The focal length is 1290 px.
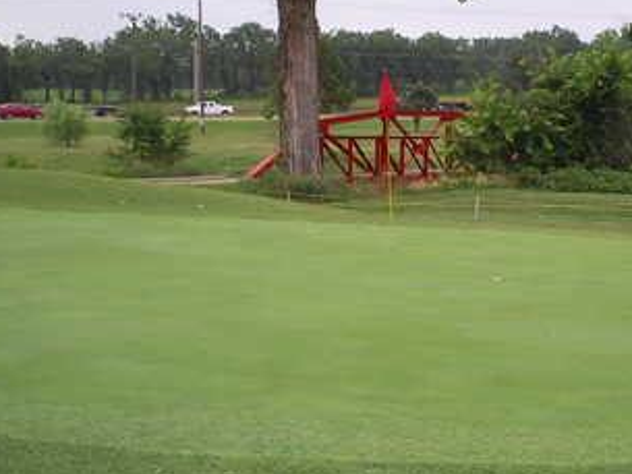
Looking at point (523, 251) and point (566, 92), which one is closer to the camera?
point (523, 251)

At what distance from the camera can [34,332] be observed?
926 cm

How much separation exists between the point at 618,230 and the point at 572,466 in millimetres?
16800

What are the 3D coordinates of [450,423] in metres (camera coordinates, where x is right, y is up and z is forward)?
(0.72, -1.00, 6.96)

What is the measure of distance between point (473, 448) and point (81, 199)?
18.2 m

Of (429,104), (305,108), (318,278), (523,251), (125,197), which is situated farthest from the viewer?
(429,104)

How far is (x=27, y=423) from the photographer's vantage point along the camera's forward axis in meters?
6.88

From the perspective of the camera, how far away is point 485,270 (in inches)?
505

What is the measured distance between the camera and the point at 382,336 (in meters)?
9.12

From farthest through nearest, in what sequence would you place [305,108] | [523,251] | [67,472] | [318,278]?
[305,108] > [523,251] > [318,278] > [67,472]

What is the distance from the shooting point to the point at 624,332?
9.41 metres

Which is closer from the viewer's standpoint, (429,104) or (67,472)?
(67,472)

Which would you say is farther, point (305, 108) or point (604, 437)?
point (305, 108)

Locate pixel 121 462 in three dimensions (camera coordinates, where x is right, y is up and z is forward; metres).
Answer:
(-0.92, -1.06, 6.22)

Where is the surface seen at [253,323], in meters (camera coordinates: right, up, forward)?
(-0.45, -0.63, 9.50)

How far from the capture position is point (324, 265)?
42.3 feet

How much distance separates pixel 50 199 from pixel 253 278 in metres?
12.7

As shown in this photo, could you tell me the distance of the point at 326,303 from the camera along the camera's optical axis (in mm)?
10483

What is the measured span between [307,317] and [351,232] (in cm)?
708

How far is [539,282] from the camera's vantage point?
11924 mm

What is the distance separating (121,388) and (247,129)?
221 ft

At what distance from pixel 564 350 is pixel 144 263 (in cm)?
548

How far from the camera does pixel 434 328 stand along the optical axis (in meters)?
9.49
